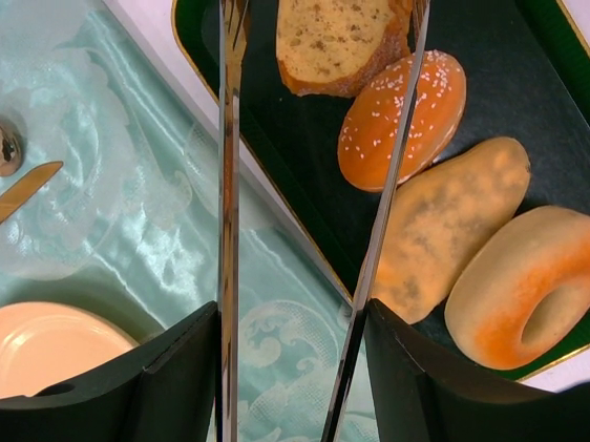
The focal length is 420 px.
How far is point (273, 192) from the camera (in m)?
0.270
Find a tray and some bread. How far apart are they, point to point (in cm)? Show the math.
Tray: at (520, 99), depth ≈ 24.0 cm
Bread: at (335, 44), depth ≈ 22.9 cm
Difference across the image ≈ 11.2 cm
Depth difference = 24.0 - 22.9 = 1.1 cm
Straight-line distance = √(difference across the image² + depth difference²) = √(11.2² + 1.1²) = 11.3 cm
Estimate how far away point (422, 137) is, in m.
0.213
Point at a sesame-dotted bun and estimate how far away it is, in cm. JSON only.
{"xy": [367, 133], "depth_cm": 21.8}
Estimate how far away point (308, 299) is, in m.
0.279
